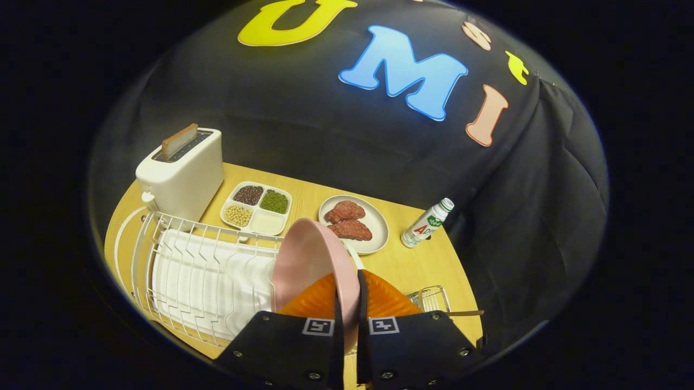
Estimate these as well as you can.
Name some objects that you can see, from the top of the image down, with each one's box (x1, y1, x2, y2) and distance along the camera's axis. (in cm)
1. white divided plate: [220, 181, 292, 236]; 36.6 cm
2. white divided plate: [318, 195, 389, 255]; 53.3 cm
3. white green bottle: [401, 198, 454, 248]; 42.8 cm
4. raw meat piece: [325, 200, 365, 224]; 49.8 cm
5. raw meat piece: [327, 219, 372, 240]; 45.7 cm

